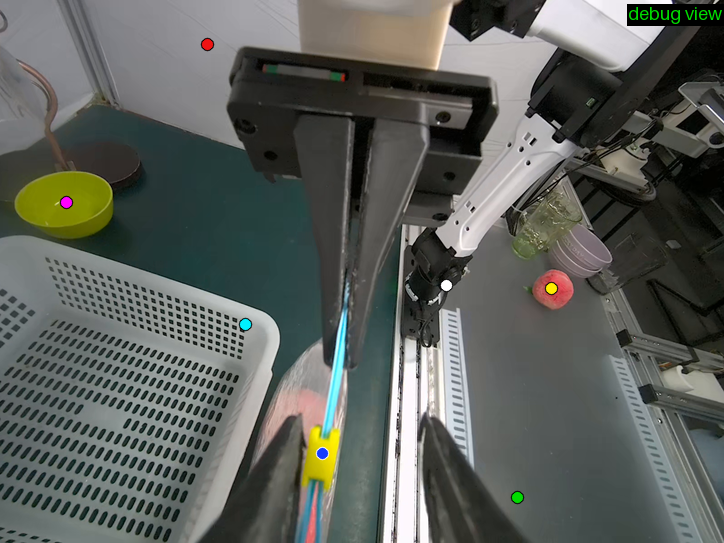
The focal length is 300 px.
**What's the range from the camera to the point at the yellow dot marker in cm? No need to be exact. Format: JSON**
{"estimate_cm": 63}

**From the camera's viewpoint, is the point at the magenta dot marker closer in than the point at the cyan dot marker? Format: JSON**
{"estimate": false}

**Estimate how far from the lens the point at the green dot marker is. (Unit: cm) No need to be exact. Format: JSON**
{"estimate_cm": 44}

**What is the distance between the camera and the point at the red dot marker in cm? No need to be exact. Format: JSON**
{"estimate_cm": 61}

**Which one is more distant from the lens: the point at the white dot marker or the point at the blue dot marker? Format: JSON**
{"estimate": "point at the white dot marker"}

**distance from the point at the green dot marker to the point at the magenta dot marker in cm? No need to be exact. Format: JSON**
{"estimate_cm": 81}

